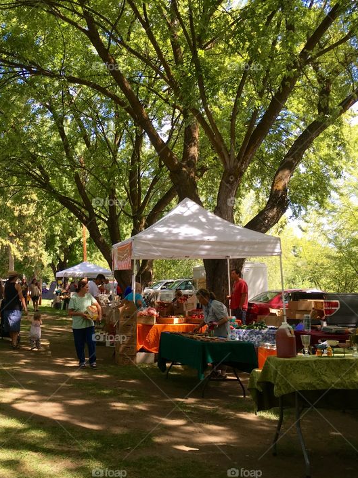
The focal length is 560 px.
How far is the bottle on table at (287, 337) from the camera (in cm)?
561.3
